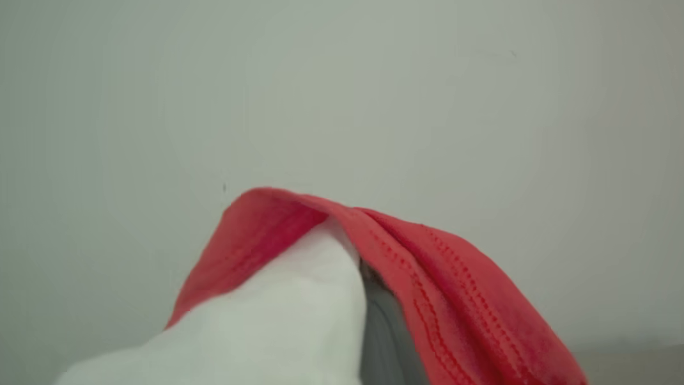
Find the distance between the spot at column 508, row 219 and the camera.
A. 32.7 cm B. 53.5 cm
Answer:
B
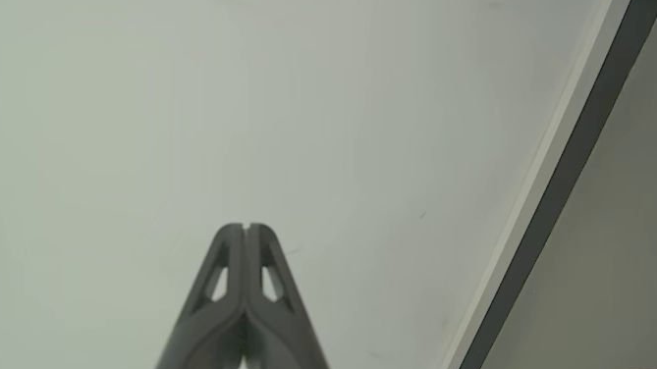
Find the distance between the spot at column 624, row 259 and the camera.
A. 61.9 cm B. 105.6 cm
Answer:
A
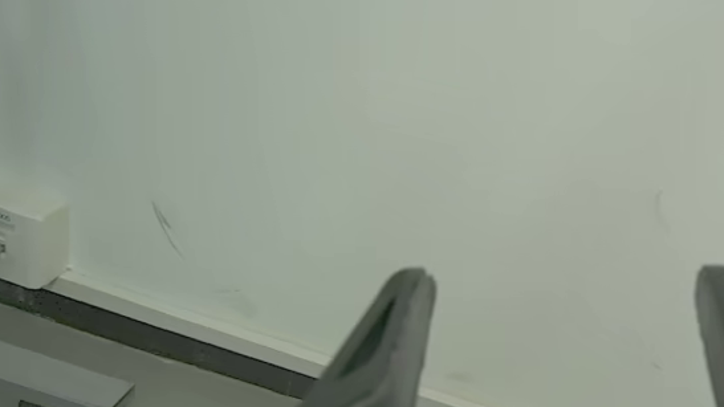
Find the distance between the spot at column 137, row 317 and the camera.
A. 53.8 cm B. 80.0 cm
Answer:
B
